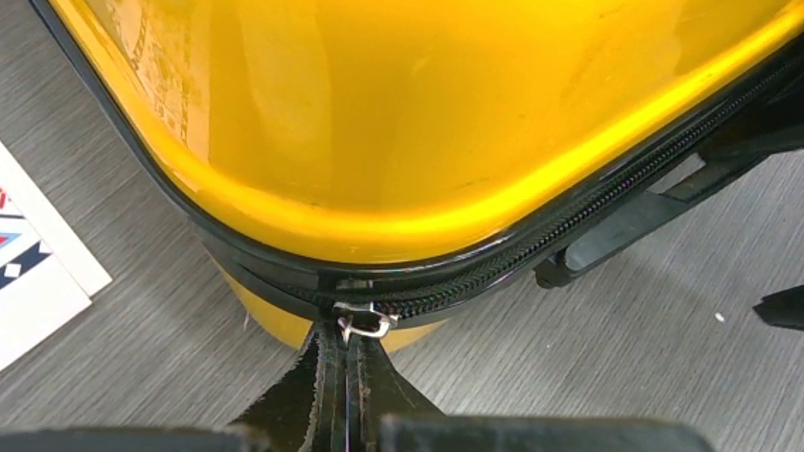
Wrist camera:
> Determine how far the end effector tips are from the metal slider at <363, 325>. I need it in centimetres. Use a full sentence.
Measured from the fingertips, the metal slider at <363, 325> is 1.5 centimetres away.
